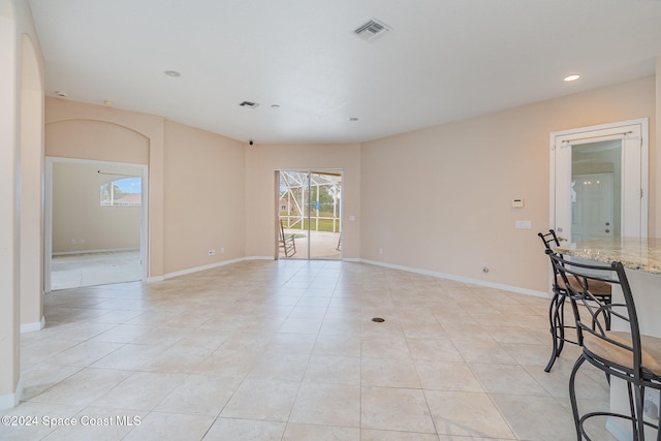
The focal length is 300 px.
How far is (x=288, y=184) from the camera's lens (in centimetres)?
823

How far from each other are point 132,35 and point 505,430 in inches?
176

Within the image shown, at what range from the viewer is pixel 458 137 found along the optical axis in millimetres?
5695

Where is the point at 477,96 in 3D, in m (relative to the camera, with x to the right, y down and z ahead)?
(2.16, -1.82, 4.46)

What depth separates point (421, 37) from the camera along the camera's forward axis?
117 inches

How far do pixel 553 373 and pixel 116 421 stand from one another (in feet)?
10.5

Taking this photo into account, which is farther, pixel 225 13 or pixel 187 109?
pixel 187 109

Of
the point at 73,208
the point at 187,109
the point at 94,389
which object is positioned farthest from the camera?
the point at 73,208

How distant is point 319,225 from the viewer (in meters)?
8.59

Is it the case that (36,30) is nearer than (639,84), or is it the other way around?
(36,30)

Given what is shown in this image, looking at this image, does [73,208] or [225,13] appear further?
[73,208]

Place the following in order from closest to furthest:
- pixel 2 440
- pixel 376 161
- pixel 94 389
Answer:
1. pixel 2 440
2. pixel 94 389
3. pixel 376 161

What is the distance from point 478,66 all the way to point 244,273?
539 centimetres

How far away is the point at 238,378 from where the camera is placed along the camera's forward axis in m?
2.36

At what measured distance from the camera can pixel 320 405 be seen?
2.04 m

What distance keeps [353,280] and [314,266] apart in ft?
5.28

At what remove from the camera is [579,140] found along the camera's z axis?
434cm

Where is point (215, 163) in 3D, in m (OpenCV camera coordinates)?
(-2.64, -1.30, 6.96)

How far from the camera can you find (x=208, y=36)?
118 inches

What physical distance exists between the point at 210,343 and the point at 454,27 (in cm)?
380

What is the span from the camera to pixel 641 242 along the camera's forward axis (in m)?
2.21

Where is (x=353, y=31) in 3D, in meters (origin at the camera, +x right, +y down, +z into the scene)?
(0.22, -1.79, 2.88)

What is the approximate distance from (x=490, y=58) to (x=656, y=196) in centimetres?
249
